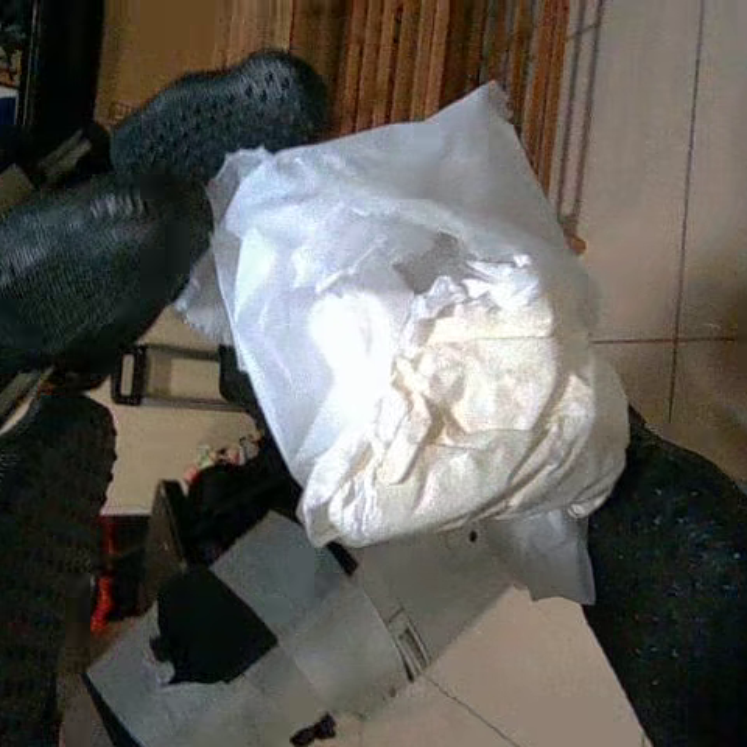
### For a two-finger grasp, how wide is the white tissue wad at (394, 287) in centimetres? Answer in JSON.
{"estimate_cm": 4.3}

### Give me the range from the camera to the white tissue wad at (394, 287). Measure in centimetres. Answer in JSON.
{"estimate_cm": 7.3}

